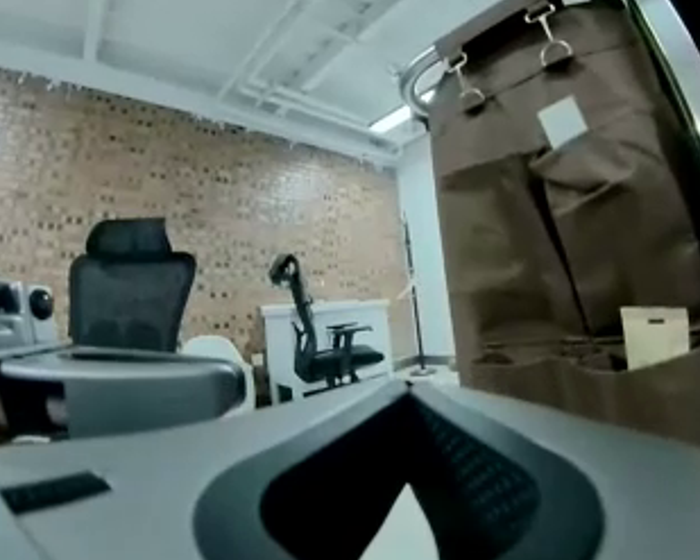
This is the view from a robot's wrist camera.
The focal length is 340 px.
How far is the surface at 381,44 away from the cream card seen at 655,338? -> 2.85 m.
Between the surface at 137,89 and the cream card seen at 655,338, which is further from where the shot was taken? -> The surface at 137,89.
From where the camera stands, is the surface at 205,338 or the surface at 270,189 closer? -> The surface at 205,338.
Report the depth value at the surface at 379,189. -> 3.81 m.
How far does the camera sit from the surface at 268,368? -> 2.64 m.
